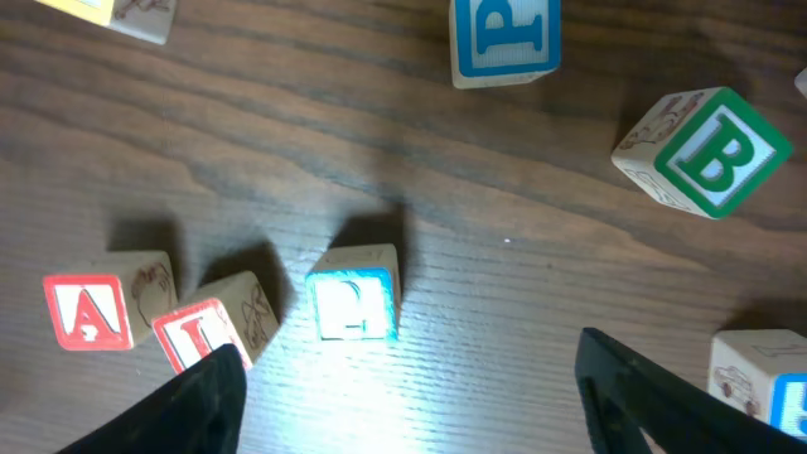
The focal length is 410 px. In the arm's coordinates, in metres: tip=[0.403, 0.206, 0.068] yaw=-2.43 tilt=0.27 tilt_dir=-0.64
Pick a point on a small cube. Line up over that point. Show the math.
Small cube: at (351, 279)
Spot straight below the gripper: (410, 280)
Offset right in the image ≈ -0.020 m
Offset up in the image ≈ 0.009 m
Image right, in the arm's axes = (cos(yaw), sin(yaw)) = (cos(-2.43), sin(-2.43)) = (-0.757, -0.653)
Image up, in the arm's axes = (-sin(yaw), cos(yaw)) = (0.653, -0.757)
Move = offset right * image right + offset up * image up = -0.020 * (-0.757, -0.653) + 0.009 * (0.653, -0.757) = (0.021, 0.006) m
Target = tip + move = (0.403, 0.206) + (0.021, 0.006) = (0.424, 0.212) m
Length of the move = sqrt(0.021^2 + 0.006^2) = 0.022 m
Already lined up (within 0.02 m)? 0.022 >= 0.02, so no
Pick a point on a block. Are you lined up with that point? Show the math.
Block: at (701, 150)
Spot straight below the gripper: (410, 280)
Offset right in the image ≈ 0.088 m
Offset up in the image ≈ 0.053 m
Image right, in the arm's axes = (cos(yaw), sin(yaw)) = (cos(-2.43), sin(-2.43)) = (-0.757, -0.653)
Image up, in the arm's axes = (-sin(yaw), cos(yaw)) = (0.653, -0.757)
Move = offset right * image right + offset up * image up = 0.088 * (-0.757, -0.653) + 0.053 * (0.653, -0.757) = (-0.032, -0.098) m
Target = tip + move = (0.403, 0.206) + (-0.032, -0.098) = (0.371, 0.108) m
Length of the move = sqrt((-0.032)^2 + (-0.098)^2) = 0.103 m
Lined up (within 0.02 m)? 0.103 >= 0.02, so no
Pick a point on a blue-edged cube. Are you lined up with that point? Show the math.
Blue-edged cube: at (506, 30)
Spot straight below the gripper: (410, 280)
Offset right in the image ≈ 0.027 m
Offset up in the image ≈ 0.086 m
Image right, in the arm's axes = (cos(yaw), sin(yaw)) = (cos(-2.43), sin(-2.43)) = (-0.757, -0.653)
Image up, in the arm's axes = (-sin(yaw), cos(yaw)) = (0.653, -0.757)
Move = offset right * image right + offset up * image up = 0.027 * (-0.757, -0.653) + 0.086 * (0.653, -0.757) = (0.036, -0.083) m
Target = tip + move = (0.403, 0.206) + (0.036, -0.083) = (0.439, 0.123) m
Length of the move = sqrt(0.036^2 + (-0.083)^2) = 0.090 m
Lined up (within 0.02 m)? 0.090 >= 0.02, so no
